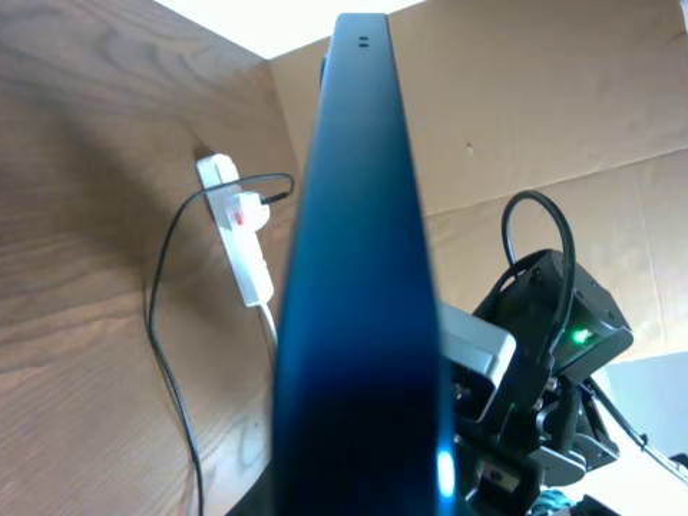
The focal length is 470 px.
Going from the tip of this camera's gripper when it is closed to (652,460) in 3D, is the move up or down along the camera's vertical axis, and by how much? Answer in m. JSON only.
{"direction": "down", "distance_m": 0.116}

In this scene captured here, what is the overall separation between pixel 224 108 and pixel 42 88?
1.147 ft

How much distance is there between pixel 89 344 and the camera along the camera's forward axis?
372 millimetres

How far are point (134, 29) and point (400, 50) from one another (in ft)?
1.73

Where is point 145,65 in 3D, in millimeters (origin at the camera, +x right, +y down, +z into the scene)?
(-229, -222, 543)

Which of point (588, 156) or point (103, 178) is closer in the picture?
point (103, 178)

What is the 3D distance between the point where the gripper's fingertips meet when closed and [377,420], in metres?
0.05

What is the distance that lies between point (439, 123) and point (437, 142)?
0.04 meters

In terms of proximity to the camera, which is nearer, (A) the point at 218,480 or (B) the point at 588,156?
(A) the point at 218,480

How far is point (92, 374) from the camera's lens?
14.50 inches

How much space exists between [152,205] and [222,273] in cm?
13.7

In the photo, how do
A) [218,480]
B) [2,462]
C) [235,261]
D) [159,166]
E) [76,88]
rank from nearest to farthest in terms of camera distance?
[2,462] < [76,88] < [218,480] < [159,166] < [235,261]

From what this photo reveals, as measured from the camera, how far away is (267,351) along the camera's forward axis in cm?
66.2

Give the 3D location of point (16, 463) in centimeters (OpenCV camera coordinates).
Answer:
(-20.5, 12.9, 29.7)

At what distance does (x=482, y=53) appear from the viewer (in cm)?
86.4

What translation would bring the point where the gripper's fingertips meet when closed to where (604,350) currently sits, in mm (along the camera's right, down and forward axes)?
(136, 15, 147)

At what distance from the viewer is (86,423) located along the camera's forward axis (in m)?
0.35

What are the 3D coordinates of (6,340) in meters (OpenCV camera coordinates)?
(-0.220, 0.054, 0.310)

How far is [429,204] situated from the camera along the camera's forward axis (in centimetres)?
94.0

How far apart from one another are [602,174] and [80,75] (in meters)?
0.84

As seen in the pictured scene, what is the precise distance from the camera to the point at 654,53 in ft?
2.58

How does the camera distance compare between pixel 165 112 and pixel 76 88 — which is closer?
pixel 76 88

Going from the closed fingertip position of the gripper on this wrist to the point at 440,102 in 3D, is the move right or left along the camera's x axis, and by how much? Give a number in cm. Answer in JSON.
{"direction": "right", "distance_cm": 18.6}

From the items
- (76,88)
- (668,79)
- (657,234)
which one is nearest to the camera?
(76,88)

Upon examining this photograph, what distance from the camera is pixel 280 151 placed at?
92.5 cm

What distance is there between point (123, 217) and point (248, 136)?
0.38 m

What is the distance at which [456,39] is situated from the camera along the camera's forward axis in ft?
2.87
